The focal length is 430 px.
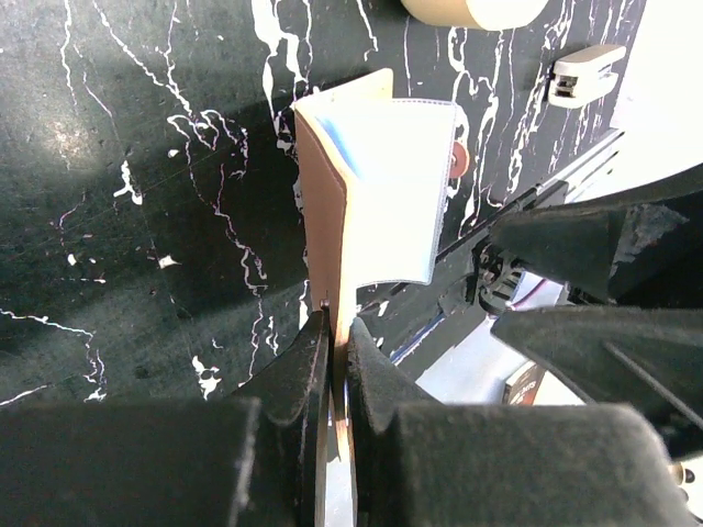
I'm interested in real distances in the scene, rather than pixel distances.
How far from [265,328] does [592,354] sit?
0.492 feet

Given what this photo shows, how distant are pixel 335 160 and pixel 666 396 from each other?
138 millimetres

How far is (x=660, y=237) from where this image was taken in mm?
185

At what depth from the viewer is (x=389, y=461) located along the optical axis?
3.6 centimetres

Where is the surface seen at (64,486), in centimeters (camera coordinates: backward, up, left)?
(-3.0, -1.5, 2.0)

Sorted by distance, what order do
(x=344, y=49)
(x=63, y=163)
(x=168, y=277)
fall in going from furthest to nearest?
(x=344, y=49)
(x=168, y=277)
(x=63, y=163)

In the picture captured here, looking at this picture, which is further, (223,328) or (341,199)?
(223,328)

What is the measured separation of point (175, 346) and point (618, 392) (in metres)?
0.18

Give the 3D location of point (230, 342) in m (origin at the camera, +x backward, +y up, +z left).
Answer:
(-0.212, -0.037, 0.056)

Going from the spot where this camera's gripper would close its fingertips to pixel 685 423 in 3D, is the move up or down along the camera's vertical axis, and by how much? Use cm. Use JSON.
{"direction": "down", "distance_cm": 3.7}

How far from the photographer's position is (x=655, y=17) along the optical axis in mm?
514

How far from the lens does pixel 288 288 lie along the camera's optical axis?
228 mm

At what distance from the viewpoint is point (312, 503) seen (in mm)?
67

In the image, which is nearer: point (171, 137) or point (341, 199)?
point (341, 199)

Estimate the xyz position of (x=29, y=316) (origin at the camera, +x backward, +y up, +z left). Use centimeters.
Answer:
(-14.1, -1.7, 10.4)

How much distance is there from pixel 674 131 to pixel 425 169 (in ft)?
1.85

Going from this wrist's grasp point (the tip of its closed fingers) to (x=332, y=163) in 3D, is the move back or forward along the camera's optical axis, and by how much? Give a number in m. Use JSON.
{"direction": "back", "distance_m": 0.040}

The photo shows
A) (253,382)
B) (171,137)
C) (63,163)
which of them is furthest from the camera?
(171,137)

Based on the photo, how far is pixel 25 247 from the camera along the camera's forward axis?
5.25 inches

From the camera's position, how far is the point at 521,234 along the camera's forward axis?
0.651ft

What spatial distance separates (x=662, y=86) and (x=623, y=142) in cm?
8.3

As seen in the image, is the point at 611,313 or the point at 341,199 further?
the point at 611,313

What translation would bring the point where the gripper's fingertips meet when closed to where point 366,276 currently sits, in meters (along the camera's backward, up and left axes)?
(-0.057, 0.014, -0.013)

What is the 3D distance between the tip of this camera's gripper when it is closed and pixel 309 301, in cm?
9.7

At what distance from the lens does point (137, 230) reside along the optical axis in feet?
0.52

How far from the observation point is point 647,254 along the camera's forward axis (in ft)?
0.63

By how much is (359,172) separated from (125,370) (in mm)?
125
